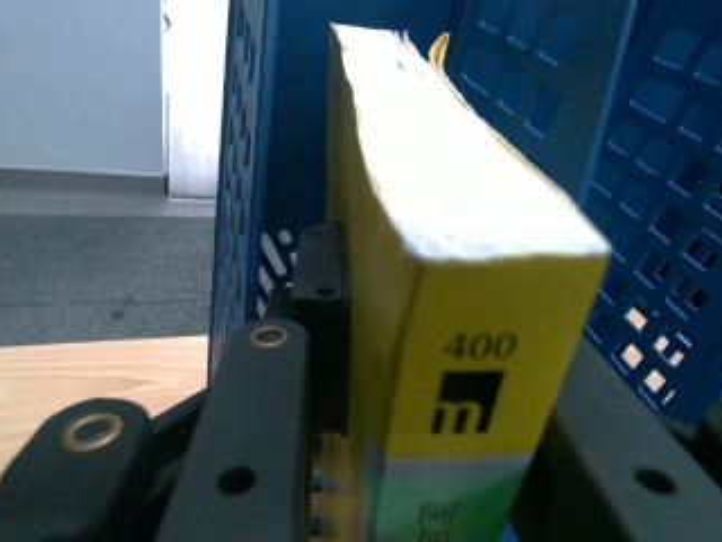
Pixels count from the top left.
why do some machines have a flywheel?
a flywheel stores rotational energy and helps keep the machine's speed steady.
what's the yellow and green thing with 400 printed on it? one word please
book
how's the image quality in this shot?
a bit soft, with overexposed bright areas
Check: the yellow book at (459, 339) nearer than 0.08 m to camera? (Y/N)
Y
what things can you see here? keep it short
a book, a blue crate, gripper fingers, a wooden surface
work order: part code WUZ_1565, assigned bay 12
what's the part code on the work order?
WUZ_1565
